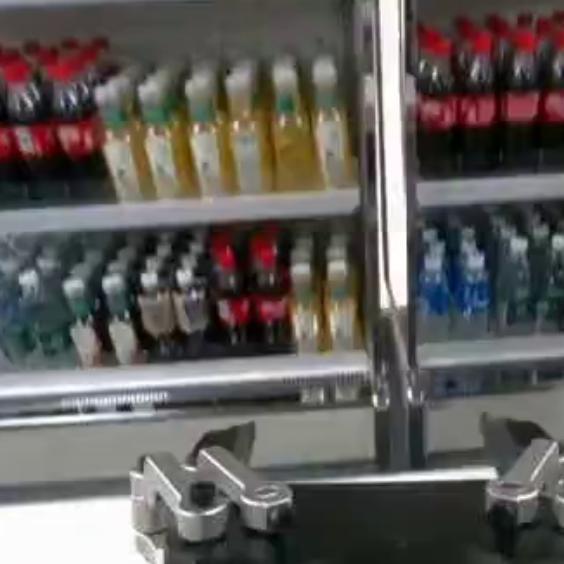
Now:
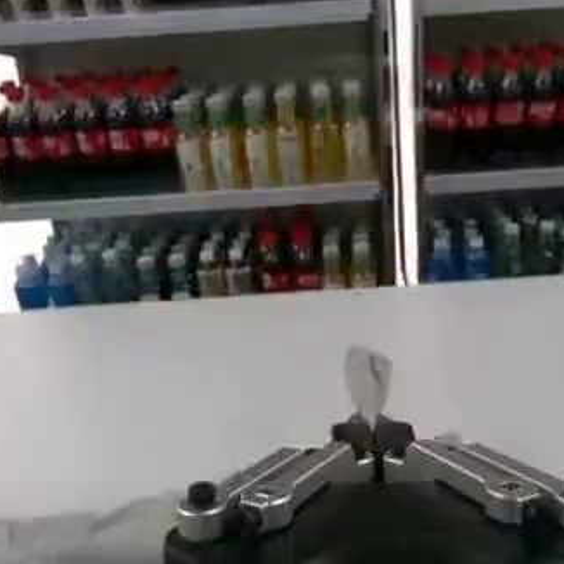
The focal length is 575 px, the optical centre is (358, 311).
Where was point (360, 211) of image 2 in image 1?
[336, 220]
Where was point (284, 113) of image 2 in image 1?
[239, 104]
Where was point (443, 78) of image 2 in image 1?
[440, 60]
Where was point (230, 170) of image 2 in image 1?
[174, 176]
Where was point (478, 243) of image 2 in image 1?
[478, 262]
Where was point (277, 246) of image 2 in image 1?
[236, 266]
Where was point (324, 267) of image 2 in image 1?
[293, 292]
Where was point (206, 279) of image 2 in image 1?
[150, 309]
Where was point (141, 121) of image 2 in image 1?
[55, 115]
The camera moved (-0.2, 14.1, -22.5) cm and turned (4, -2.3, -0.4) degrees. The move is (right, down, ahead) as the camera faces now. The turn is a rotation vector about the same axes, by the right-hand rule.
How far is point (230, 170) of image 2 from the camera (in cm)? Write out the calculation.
In image 1: (174, 176)
Lens distortion: small
Corrected for the turn = (174, 176) rotated by (-4, 2.3, 0.4) degrees = (202, 218)
Parallax in y = 218 - 170 = 48 px
Pixels from centre = 218 - 311 = -93 px
Depth = (focal length * move down - pixels from centre * move ahead) / parallax = (575 * 14.1 - (-93) * (-22.5)) / 48 = (8107.5 - 2092.5) / 48 = 6015 / 48 = 125.3 cm
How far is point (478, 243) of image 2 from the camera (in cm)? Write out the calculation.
In image 1: (478, 262)
Lens distortion: small
Corrected for the turn = (478, 262) rotated by (-4, 2.3, 0.4) degrees = (502, 303)
Parallax in y = 303 - 243 = 60 px
Pixels from centre = 303 - 311 = -8 px
Depth = (focal length * move down - pixels from centre * move ahead) / parallax = (575 * 14.1 - (-8) * (-22.5)) / 60 = (8107.5 - 180) / 60 = 7927.5 / 60 = 132.1 cm
